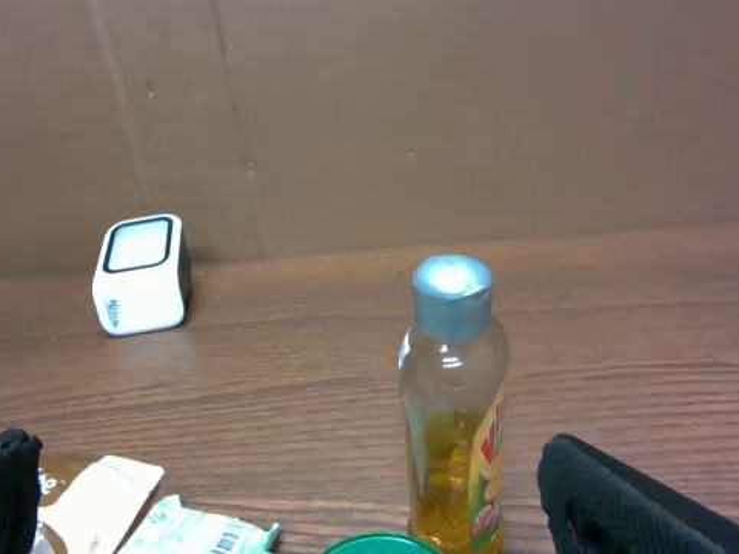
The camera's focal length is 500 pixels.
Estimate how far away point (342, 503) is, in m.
0.300
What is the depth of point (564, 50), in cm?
49.8
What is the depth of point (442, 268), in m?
0.196
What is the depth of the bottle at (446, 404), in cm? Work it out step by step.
Actual size: about 4.1 cm
Endpoints: (404, 404), (502, 404)
Size in pixels = 502 - 404 = 98 px
Distance = focal length * actual size / size in pixels = 500 * 4.1 / 98 = 20.9 cm
